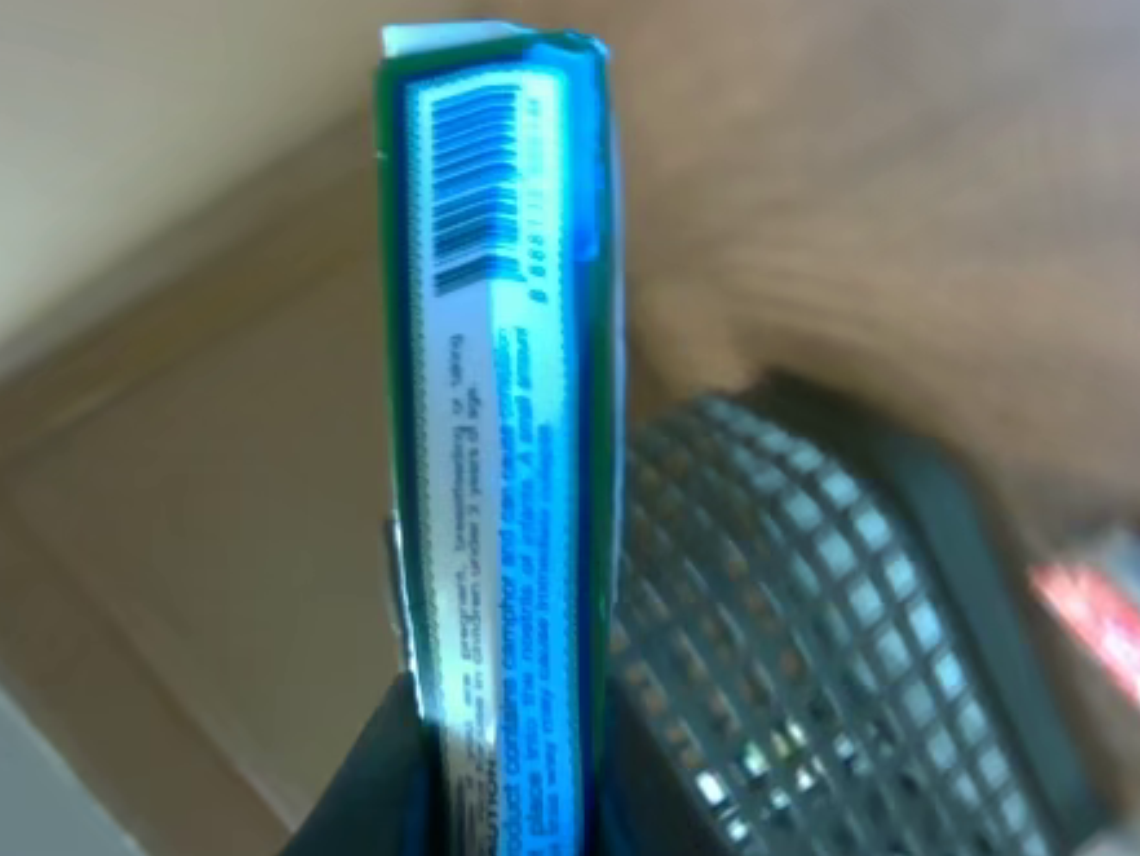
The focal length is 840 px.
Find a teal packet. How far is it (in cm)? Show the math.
Location: (497, 122)
Opposite edges: (395, 452), (622, 441)
Size in the image = sqrt((622 - 395)^2 + (452 - 441)^2) = 227 px
True size ≈ 1.9 cm
Depth = focal length * true size / size in the image = 840 * 1.9 / 227 = 7.0 cm
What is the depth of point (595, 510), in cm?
6.8
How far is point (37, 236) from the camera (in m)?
0.64
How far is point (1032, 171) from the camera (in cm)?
25.9
